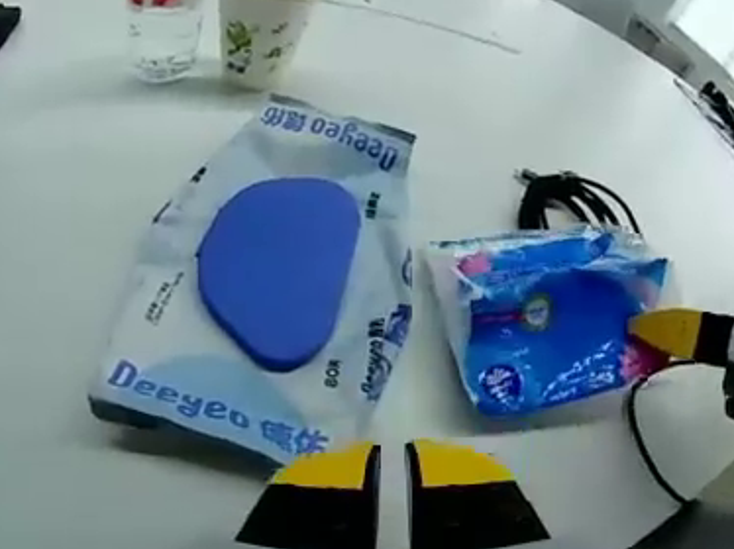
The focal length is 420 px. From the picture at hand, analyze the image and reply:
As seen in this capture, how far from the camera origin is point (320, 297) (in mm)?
193

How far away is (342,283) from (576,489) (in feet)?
0.555

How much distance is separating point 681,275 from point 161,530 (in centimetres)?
45.5

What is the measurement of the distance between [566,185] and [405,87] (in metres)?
0.163

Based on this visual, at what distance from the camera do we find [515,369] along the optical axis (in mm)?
191

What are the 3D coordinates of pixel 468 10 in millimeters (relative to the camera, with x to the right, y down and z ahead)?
(154, -417, 545)

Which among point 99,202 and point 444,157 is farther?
point 444,157

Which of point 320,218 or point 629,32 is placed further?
point 629,32

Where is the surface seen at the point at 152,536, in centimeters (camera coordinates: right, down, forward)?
(-8.7, 10.4, 12.4)

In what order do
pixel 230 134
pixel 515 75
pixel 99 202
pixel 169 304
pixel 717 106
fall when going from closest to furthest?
1. pixel 169 304
2. pixel 99 202
3. pixel 230 134
4. pixel 515 75
5. pixel 717 106

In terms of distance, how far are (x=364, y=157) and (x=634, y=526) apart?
285 millimetres

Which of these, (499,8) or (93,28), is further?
(499,8)

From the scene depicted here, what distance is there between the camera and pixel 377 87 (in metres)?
0.327

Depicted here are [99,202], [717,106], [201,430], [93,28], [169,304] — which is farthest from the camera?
[717,106]

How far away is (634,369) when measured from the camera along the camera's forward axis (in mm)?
188

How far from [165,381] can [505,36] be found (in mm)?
625

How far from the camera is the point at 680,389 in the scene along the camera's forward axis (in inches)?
9.61

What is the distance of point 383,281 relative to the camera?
0.214 meters

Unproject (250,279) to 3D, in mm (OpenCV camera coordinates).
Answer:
(-54, 2, 186)

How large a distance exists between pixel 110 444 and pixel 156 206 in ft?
0.412

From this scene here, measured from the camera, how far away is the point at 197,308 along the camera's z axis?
175 millimetres

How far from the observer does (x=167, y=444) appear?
147 mm

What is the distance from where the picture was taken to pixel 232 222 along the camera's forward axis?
0.200 metres
